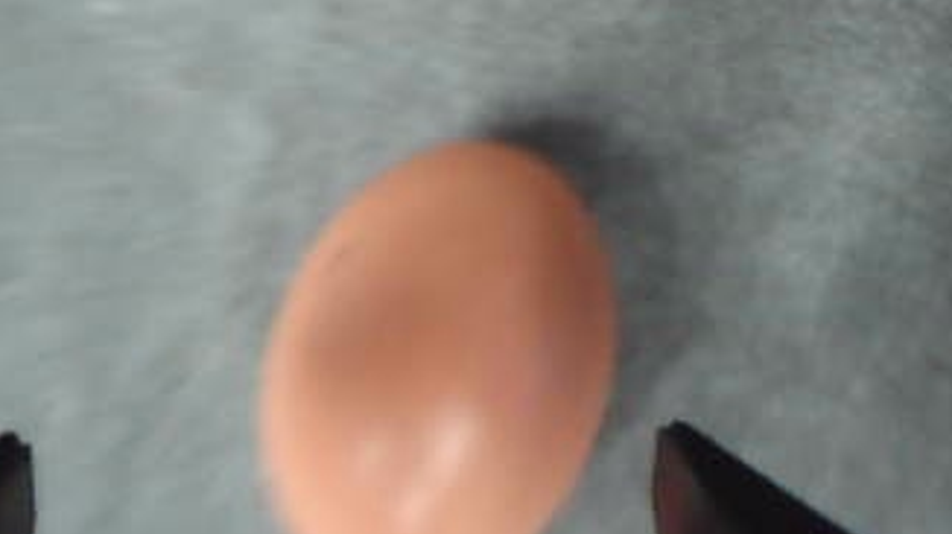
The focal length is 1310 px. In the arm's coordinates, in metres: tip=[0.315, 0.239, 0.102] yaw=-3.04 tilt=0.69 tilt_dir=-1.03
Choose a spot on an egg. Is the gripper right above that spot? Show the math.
Egg: at (439, 363)
Spot straight below the gripper: (447, 476)
Offset right in the picture ≈ 0.000 m
Offset up in the picture ≈ 0.013 m
Picture right, in the arm's axes = (cos(yaw), sin(yaw)) = (cos(-3.04), sin(-3.04)) = (-0.995, -0.101)
Picture up, in the arm's axes = (-sin(yaw), cos(yaw)) = (0.101, -0.995)
Move = offset right · picture right + offset up · picture up = 0.000 · (-0.995, -0.101) + 0.013 · (0.101, -0.995) = (0.001, -0.013) m
Goal = tip + move = (0.315, 0.239) + (0.001, -0.013) = (0.316, 0.226) m
Distance to move = √(0.001² + (-0.013)²) = 0.013 m
Lined up (within 0.02 m)? 0.013 < 0.02, so yes
